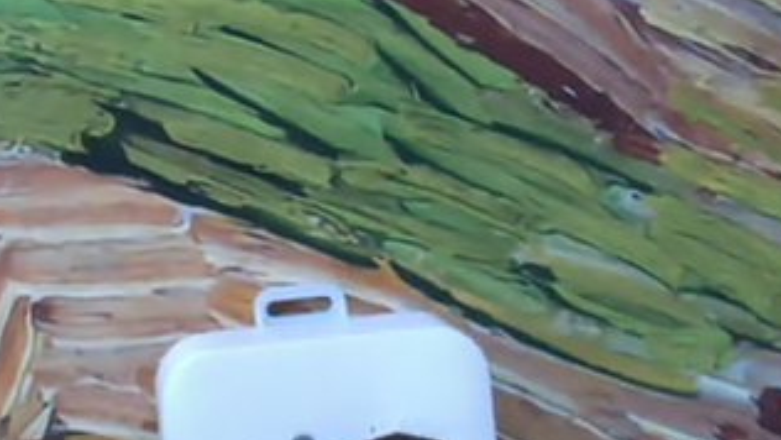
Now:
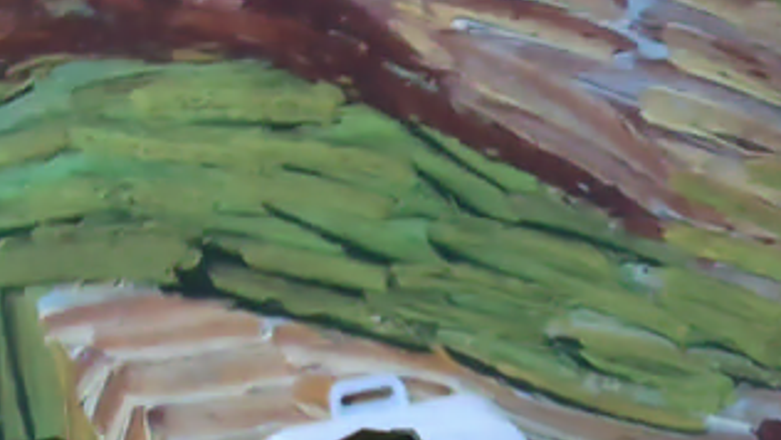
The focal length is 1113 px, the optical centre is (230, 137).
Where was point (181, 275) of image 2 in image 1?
[89, 143]
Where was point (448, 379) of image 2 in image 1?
[392, 300]
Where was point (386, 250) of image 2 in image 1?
[333, 140]
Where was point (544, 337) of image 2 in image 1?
[511, 262]
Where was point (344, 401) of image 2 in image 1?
[271, 311]
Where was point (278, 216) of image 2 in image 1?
[210, 85]
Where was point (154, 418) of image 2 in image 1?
[39, 313]
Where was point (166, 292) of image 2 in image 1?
[69, 162]
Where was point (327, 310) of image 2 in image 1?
[258, 203]
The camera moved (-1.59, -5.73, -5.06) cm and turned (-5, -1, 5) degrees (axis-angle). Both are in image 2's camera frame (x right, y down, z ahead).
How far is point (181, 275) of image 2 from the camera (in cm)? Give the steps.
In image 1: (89, 143)
Lens distortion: small
Corrected for the turn = (89, 143) rotated by (5, 1, -5) degrees = (105, 57)
Disparity in y = 57 - 275 = -218 px
Pixels from centre = 57 - 137 = -80 px
Depth = (focal length * move down - pixels from centre * move ahead) / disparity = (1113 * (-5.73) - (-80) * (-5.06)) / (-218) = (-6377.49 - 404.8) / (-218) = -6782.29 / (-218) = 31.1 cm
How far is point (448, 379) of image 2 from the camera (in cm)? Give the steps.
In image 1: (392, 300)
Lens distortion: small
Corrected for the turn = (392, 300) rotated by (5, 1, -5) degrees = (420, 187)
Disparity in y = 187 - 379 = -192 px
Pixels from centre = 187 - 137 = 50 px
Depth = (focal length * move down - pixels from centre * move ahead) / disparity = (1113 * (-5.73) - 50 * (-5.06)) / (-192) = (-6377.49 - (-253)) / (-192) = -6124.49 / (-192) = 31.9 cm
